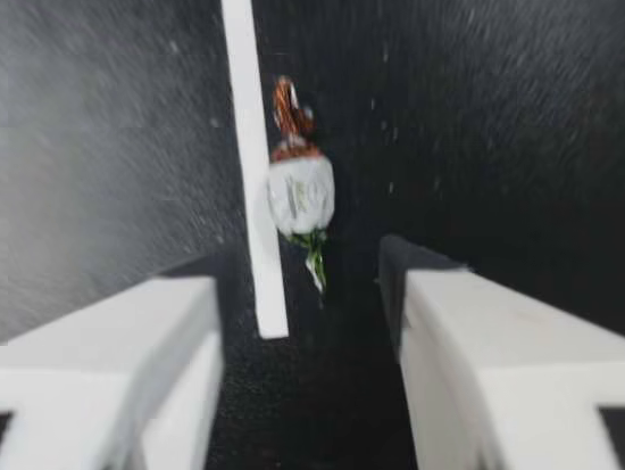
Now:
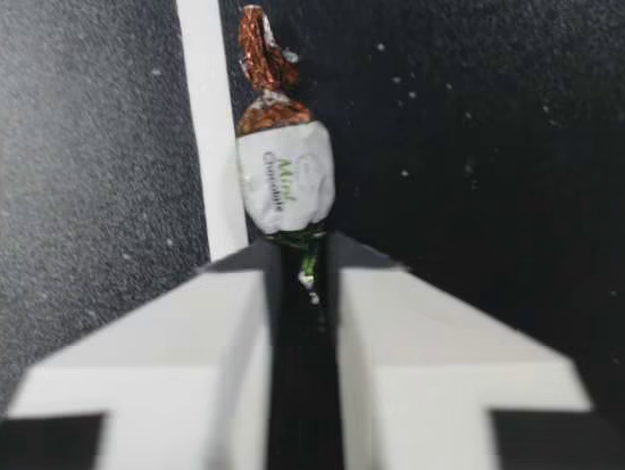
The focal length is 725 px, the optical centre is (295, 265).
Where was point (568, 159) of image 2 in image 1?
[508, 179]
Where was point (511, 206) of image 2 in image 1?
[469, 212]
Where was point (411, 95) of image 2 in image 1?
[395, 137]
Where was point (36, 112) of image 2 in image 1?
[129, 151]
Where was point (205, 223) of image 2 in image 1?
[247, 226]
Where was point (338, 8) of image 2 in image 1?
[342, 78]
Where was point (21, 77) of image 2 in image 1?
[119, 127]
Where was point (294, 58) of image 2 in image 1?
[312, 110]
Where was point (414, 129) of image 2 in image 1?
[397, 158]
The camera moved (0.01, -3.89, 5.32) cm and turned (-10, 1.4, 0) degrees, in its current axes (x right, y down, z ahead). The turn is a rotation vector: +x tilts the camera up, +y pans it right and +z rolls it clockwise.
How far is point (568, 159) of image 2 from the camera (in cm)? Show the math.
In image 1: (508, 179)
Lens distortion: small
Without the rotation = (508, 179) rotated by (10, -1.4, 0) degrees = (496, 48)
Parallax in y = 48 - 159 = -111 px
Pixels from centre = 48 - 265 = -217 px
Depth = (focal length * move down - pixels from centre * move ahead) / parallax = (725 * (-3.89) - (-217) * 5.32) / (-111) = (-2820.25 - (-1154.44)) / (-111) = -1665.81 / (-111) = 15.0 cm
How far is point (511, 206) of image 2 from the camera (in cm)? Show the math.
In image 1: (469, 212)
Lens distortion: small
Without the rotation = (469, 212) rotated by (10, -1.4, 0) degrees = (455, 82)
Parallax in y = 82 - 206 = -124 px
Pixels from centre = 82 - 265 = -183 px
Depth = (focal length * move down - pixels from centre * move ahead) / parallax = (725 * (-3.89) - (-183) * 5.32) / (-124) = (-2820.25 - (-973.56)) / (-124) = -1846.69 / (-124) = 14.9 cm
